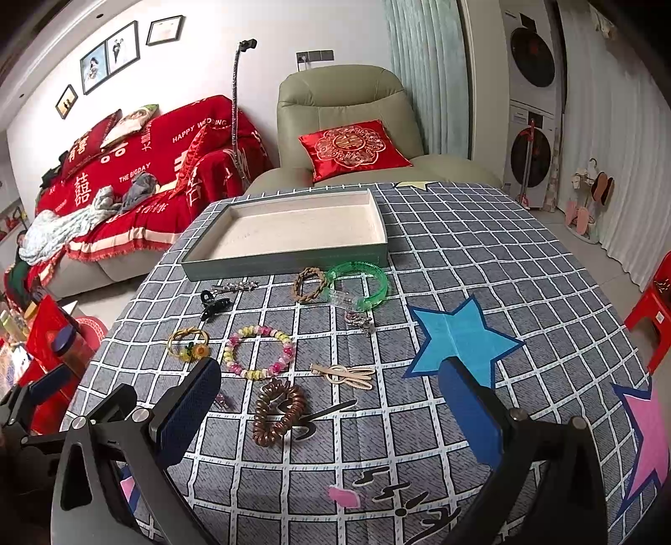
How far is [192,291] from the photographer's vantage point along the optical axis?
0.337 m

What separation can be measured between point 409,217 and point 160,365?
438 millimetres

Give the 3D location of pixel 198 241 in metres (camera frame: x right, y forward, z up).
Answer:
(-0.213, 0.381, 0.073)

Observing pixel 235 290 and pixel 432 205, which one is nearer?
pixel 235 290

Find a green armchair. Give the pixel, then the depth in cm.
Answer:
(344, 87), 109.4 cm

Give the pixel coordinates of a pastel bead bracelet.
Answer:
(260, 352)

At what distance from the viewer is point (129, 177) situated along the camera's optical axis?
4.228ft

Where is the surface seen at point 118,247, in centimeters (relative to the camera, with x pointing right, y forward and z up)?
(-108.7, 100.1, 20.1)

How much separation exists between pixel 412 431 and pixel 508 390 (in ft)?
0.323

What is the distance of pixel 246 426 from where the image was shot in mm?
185

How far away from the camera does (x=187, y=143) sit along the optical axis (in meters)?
1.292

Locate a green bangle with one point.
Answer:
(358,279)

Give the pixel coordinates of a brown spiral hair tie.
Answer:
(277, 406)

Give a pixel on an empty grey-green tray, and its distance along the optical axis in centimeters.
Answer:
[285, 261], 32.4 centimeters

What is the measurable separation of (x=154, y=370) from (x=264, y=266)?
19.2 cm

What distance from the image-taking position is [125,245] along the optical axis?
1.001 meters

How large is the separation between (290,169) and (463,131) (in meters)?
0.890

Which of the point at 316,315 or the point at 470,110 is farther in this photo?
the point at 470,110

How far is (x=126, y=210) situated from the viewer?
3.624 feet

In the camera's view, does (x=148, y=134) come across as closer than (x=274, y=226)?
No

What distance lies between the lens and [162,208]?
1008mm

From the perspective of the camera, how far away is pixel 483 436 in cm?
6.2

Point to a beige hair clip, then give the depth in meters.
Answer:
(344, 375), 0.213 meters
